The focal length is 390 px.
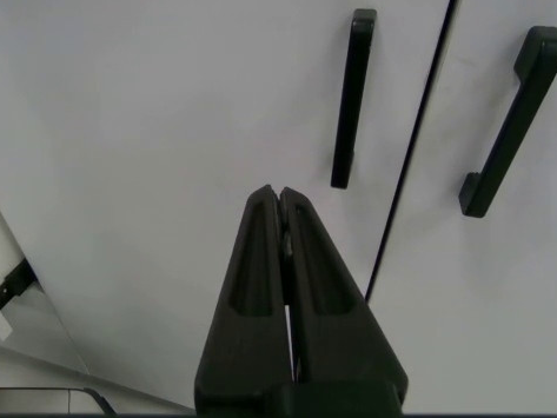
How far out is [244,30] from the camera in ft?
0.676

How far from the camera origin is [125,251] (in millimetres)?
366

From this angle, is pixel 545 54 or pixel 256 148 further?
pixel 256 148

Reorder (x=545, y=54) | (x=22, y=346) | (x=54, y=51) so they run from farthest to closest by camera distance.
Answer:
(x=22, y=346) → (x=54, y=51) → (x=545, y=54)

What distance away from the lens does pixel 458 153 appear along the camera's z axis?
0.222 metres

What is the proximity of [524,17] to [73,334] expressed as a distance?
607 mm

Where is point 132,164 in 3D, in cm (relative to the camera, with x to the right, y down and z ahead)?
(-11.2, -3.4, 28.9)

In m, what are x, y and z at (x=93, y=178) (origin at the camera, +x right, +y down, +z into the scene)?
(-0.153, -0.025, 0.309)

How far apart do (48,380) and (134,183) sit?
52.9 cm

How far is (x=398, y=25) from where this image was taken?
18.8 centimetres

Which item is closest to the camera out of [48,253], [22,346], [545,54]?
[545,54]

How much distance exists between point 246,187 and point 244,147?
0.035m

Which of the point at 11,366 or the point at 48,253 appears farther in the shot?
the point at 11,366

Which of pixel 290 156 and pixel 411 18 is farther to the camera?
pixel 290 156

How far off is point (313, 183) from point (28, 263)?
1.259 feet

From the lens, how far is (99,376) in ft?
2.030

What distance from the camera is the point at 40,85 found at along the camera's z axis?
0.259 meters

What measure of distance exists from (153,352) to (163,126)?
1.167 feet

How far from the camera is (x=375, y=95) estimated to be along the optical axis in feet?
0.697

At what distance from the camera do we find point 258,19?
7.90 inches

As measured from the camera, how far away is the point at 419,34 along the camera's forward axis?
0.188m

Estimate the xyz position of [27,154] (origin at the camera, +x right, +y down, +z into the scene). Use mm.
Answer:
(-212, -46, 310)

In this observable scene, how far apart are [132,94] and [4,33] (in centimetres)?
9.3
